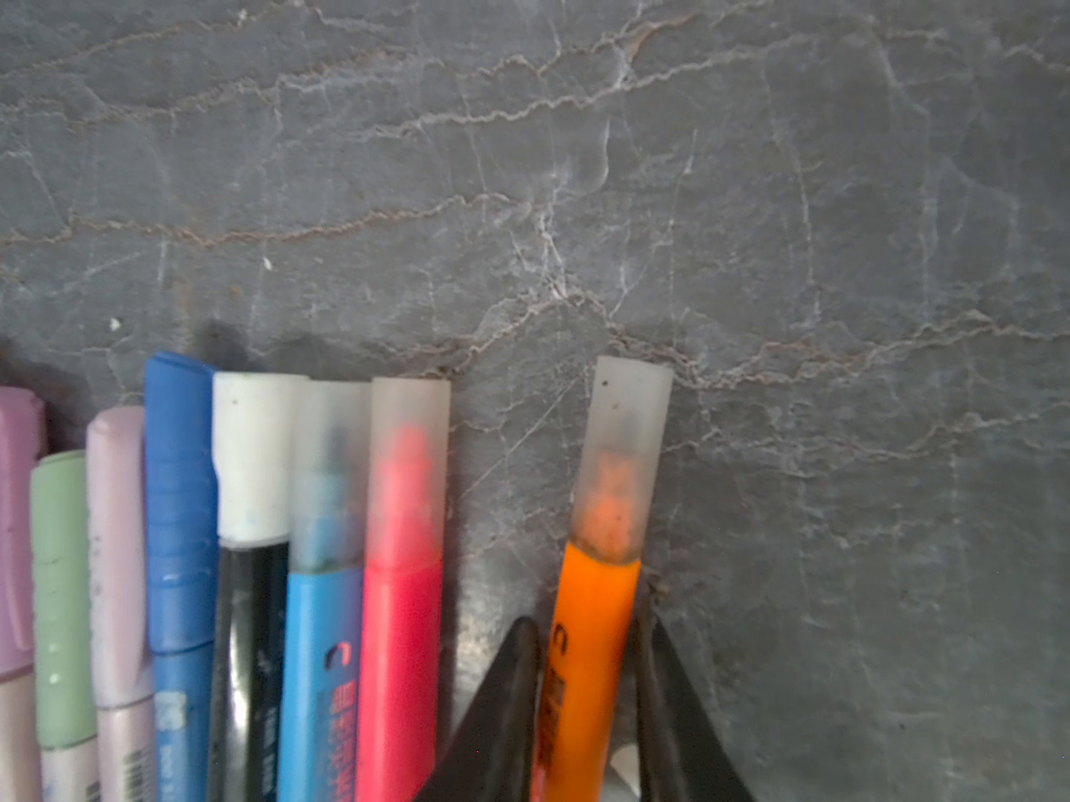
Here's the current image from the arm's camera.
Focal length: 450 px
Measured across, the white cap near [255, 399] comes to 15 mm.
